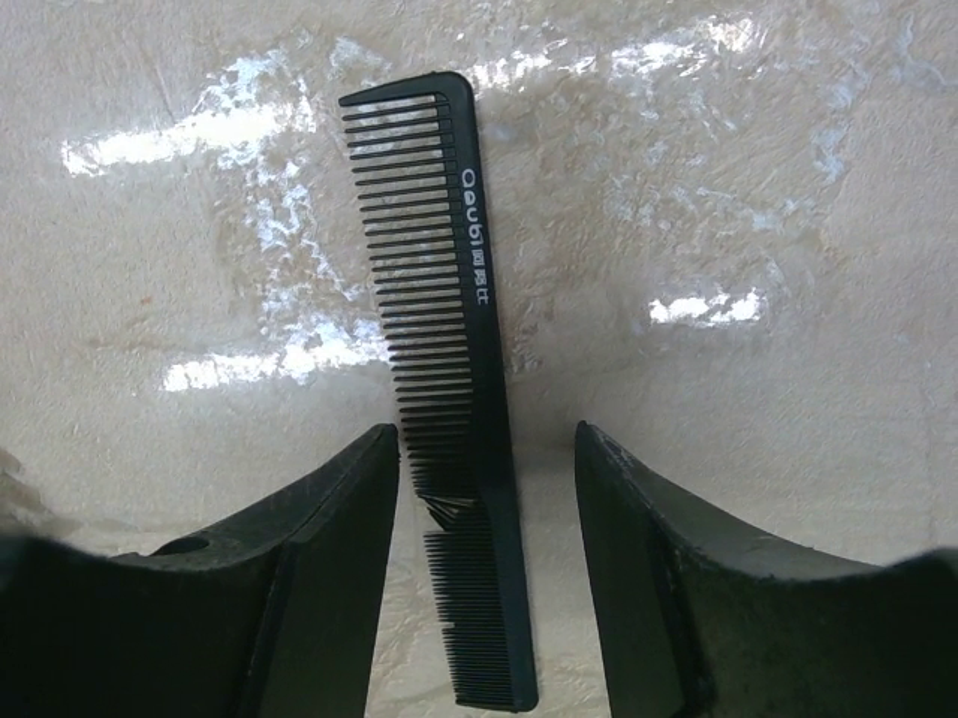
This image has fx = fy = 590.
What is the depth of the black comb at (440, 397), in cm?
15.2
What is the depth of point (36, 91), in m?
0.13
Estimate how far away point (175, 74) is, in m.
0.13
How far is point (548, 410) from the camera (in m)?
0.15
